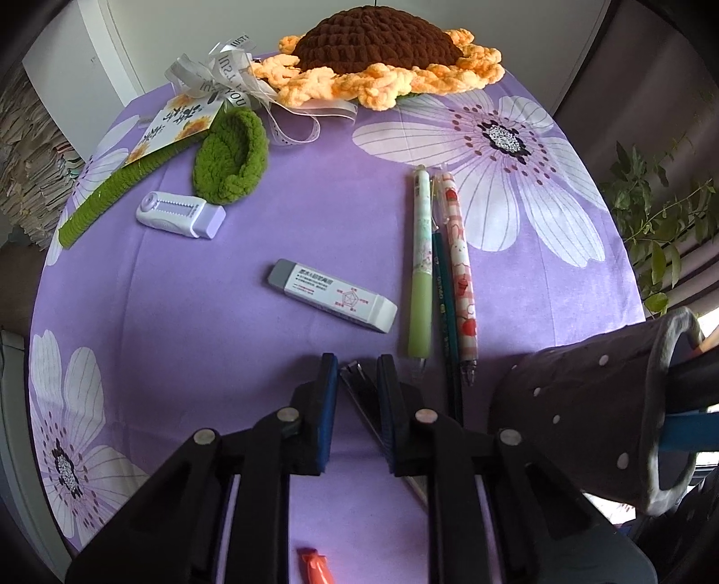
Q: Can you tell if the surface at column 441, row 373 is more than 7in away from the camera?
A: no
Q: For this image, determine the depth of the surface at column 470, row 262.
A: about 5.9in
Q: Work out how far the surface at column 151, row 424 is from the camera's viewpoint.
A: about 4.3in
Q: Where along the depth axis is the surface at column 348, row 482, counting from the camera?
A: about 4.3in
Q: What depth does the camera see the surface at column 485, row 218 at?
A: about 6.3in
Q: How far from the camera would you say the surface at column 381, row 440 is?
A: about 4.5in
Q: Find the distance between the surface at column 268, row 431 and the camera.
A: about 2.6in
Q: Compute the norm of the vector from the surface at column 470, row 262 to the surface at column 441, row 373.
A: about 2.6in
